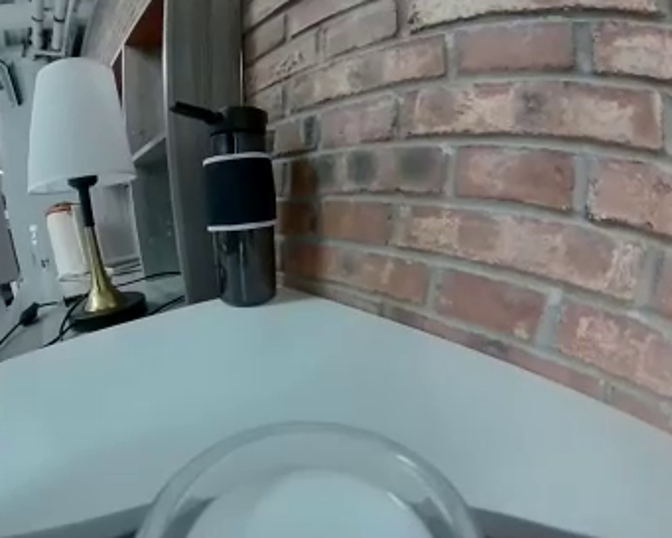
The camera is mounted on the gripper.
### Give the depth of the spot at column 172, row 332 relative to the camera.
0.300 m

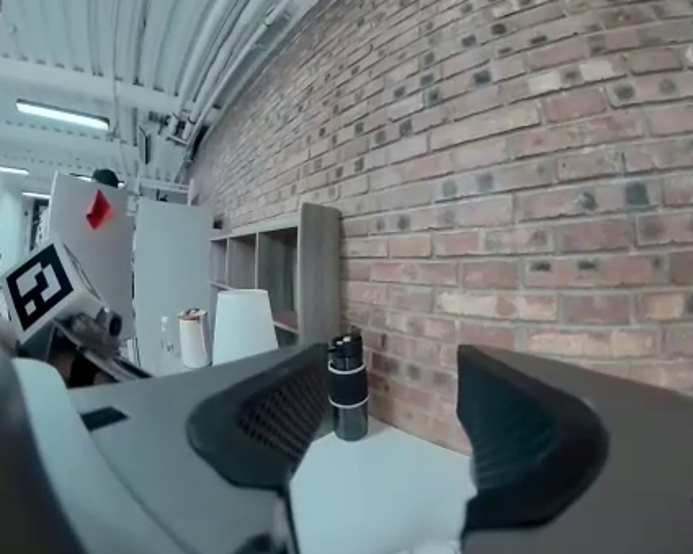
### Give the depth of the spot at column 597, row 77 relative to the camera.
0.197 m

